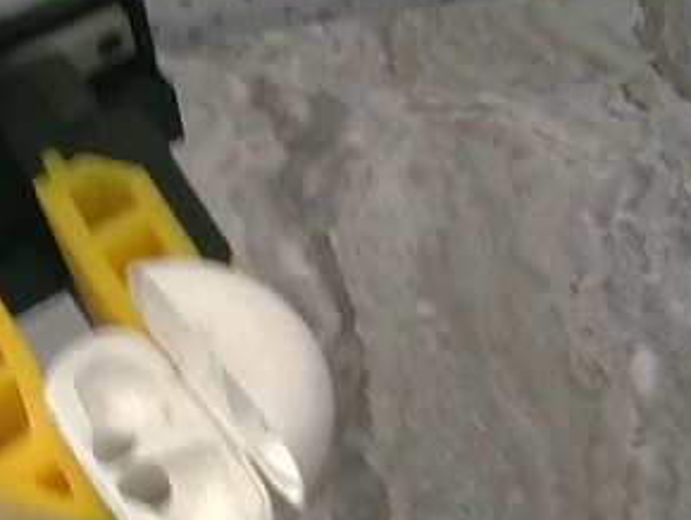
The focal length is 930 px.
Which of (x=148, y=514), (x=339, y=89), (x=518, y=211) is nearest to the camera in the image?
(x=148, y=514)

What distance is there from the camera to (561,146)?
0.61m

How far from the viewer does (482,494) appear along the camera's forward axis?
395 millimetres

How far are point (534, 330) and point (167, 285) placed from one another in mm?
353

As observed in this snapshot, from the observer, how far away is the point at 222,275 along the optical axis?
5.85 inches

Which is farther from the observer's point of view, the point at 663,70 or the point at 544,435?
the point at 663,70

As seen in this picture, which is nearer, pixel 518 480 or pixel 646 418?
pixel 518 480

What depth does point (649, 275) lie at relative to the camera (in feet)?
1.66

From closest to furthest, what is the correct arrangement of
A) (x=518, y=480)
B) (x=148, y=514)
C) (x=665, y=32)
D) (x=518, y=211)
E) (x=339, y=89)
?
(x=148, y=514)
(x=518, y=480)
(x=518, y=211)
(x=339, y=89)
(x=665, y=32)

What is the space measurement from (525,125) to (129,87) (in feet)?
1.51

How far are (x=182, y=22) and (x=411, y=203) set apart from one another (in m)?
0.34

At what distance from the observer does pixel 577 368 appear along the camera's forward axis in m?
0.45

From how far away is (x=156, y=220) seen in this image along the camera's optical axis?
6.86 inches

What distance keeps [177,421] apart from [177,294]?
0.02 m

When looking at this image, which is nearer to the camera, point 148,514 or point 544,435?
point 148,514

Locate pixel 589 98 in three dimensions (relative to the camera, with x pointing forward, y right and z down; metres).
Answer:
(0.660, 0.173, -0.114)

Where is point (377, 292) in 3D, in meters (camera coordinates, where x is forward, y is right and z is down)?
(0.501, 0.017, 0.017)

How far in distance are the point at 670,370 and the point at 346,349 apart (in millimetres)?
158

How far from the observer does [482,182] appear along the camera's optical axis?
0.58 metres

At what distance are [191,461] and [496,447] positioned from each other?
0.951ft

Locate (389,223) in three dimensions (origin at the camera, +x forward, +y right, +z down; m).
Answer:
(0.550, 0.026, -0.022)

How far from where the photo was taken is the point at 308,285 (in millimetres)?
508

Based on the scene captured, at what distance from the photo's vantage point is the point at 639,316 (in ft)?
1.58
